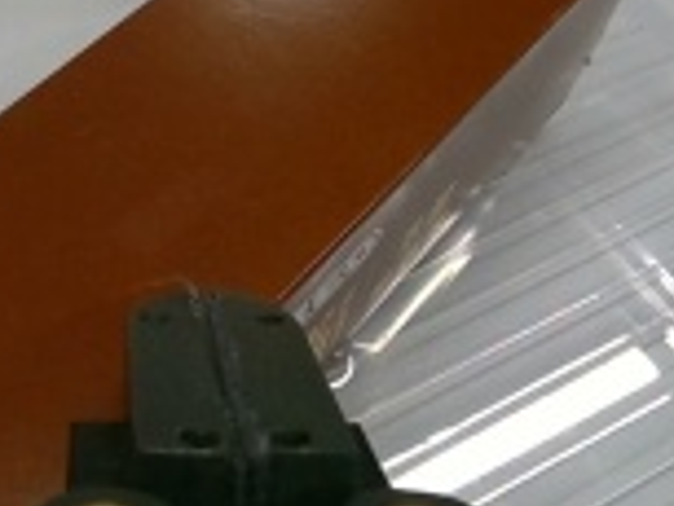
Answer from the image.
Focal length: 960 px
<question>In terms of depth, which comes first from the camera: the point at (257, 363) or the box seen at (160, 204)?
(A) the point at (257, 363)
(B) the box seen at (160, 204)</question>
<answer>A</answer>
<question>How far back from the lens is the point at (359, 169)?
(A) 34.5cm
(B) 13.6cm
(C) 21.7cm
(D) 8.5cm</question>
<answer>B</answer>
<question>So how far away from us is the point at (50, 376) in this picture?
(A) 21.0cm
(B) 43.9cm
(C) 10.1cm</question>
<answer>C</answer>
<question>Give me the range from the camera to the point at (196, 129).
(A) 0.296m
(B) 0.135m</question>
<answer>B</answer>
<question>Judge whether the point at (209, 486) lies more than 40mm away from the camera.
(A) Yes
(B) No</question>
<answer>A</answer>
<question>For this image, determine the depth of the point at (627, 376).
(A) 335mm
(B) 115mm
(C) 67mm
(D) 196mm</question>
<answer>D</answer>
